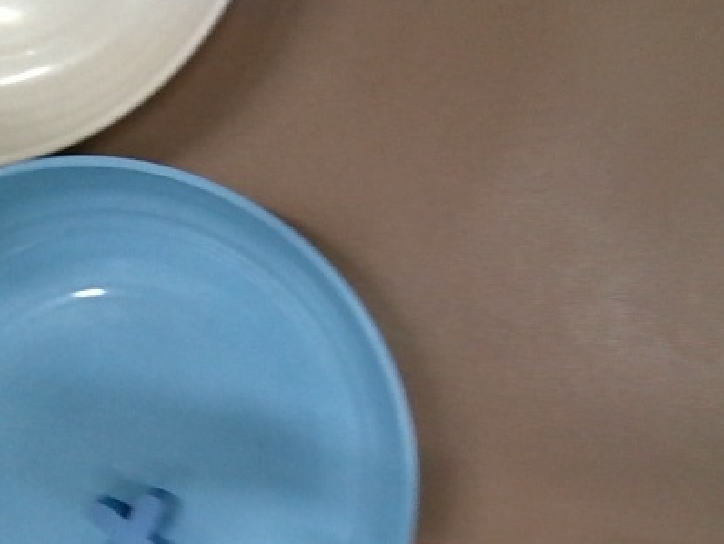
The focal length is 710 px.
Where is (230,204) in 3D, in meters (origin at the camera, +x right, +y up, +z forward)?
(-0.039, 0.019, 0.208)

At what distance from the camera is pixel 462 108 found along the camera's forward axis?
23.6 cm

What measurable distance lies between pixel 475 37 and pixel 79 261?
0.15 m

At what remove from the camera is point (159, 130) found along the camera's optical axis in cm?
23.5

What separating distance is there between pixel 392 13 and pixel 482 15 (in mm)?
29

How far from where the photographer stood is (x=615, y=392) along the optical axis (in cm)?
23.7

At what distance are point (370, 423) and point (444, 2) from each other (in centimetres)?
13.7

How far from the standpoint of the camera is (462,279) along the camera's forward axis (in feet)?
0.78

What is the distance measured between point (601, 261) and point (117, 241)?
15.9 cm

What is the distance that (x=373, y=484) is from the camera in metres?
0.22

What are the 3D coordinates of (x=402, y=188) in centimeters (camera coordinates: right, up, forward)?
(1.3, 2.7, 23.6)

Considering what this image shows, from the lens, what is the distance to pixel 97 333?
0.23 meters

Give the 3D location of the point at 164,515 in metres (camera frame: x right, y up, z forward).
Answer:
(-0.067, -0.083, 0.230)

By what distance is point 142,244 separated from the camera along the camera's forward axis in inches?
8.95

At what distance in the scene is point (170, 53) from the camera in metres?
0.21

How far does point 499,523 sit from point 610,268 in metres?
0.09

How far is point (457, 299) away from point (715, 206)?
0.09 m

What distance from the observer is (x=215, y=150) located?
23.5cm
